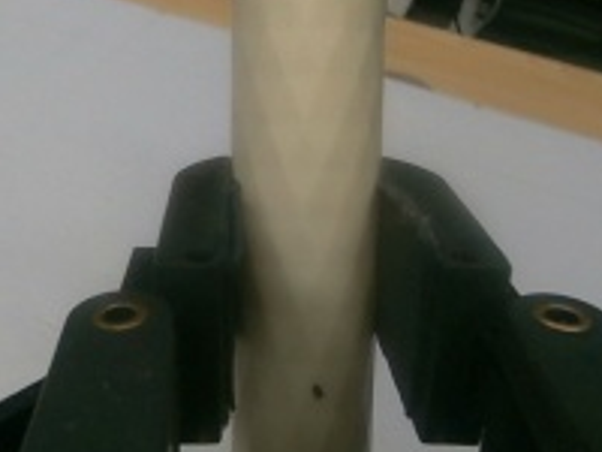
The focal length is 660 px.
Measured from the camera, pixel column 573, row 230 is 0.301 metres away.
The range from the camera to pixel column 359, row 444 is 0.099 metres.
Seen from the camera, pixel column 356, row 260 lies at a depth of 0.094 metres.
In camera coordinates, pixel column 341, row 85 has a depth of 0.089 metres.
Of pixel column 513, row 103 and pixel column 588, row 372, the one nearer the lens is pixel column 588, row 372.
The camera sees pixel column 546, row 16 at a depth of 1.770 metres.
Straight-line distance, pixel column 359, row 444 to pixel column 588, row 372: 0.042 metres.
